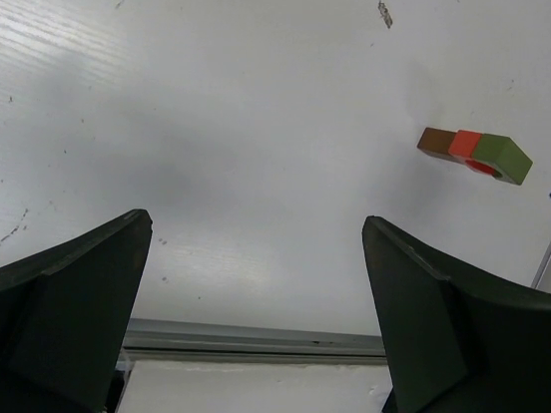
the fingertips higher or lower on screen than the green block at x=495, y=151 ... lower
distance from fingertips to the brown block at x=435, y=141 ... 39 cm
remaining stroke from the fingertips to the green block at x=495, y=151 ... 19 cm
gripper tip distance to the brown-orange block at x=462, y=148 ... 36 cm
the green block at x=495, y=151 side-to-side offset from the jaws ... 23 cm right
